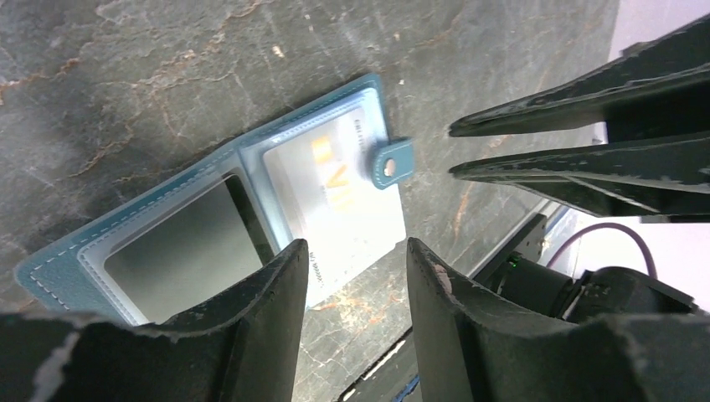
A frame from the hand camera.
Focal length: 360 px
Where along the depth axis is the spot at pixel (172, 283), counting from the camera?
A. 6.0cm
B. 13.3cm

B

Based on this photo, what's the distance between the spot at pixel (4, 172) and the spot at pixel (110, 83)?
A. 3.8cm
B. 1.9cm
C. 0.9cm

A

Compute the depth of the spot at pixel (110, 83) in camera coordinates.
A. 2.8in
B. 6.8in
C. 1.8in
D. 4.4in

D

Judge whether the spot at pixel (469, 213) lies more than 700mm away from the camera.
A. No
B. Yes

A

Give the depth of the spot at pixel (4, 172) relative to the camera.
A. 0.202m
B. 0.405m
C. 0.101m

C

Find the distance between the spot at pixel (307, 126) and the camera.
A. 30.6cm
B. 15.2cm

B

